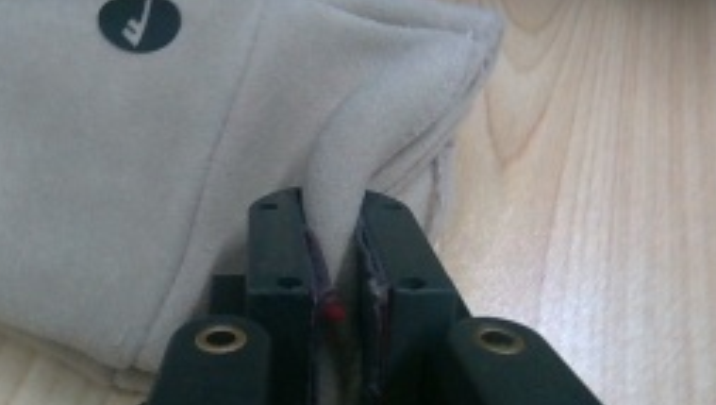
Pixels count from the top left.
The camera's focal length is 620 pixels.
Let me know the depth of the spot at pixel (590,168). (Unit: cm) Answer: 14.6
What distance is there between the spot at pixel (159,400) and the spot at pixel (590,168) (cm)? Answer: 11.5
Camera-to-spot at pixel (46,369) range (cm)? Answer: 8.5
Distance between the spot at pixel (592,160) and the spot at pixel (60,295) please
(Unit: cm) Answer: 11.7
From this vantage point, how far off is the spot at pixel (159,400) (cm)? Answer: 5.9
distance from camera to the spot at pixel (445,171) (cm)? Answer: 12.5
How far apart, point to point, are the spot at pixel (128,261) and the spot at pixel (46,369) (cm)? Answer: 2.0
